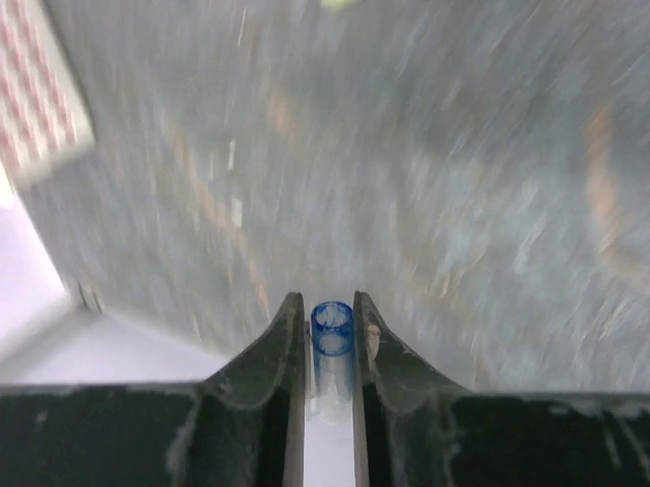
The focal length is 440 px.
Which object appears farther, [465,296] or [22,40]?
[22,40]

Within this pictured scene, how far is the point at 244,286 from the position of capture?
38.3 cm

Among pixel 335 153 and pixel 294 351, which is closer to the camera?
pixel 294 351

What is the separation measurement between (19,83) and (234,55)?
0.156m

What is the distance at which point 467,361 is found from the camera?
301 millimetres

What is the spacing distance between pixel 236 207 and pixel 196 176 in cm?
3.9

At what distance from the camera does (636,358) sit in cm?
23.8

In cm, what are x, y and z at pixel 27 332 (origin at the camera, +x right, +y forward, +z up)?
(-36.2, 54.0, -10.8)

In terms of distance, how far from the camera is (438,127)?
224 mm

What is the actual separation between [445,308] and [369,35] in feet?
0.564

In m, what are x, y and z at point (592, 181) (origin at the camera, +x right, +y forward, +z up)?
(0.125, 0.201, 0.029)

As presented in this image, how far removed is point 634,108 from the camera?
7.00 inches

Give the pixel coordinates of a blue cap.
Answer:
[332,329]

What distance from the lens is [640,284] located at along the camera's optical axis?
8.46 inches

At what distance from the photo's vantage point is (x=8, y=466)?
0.105ft

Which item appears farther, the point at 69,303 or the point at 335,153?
the point at 69,303

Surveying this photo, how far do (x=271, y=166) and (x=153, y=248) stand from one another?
0.189 meters

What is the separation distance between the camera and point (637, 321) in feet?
0.740
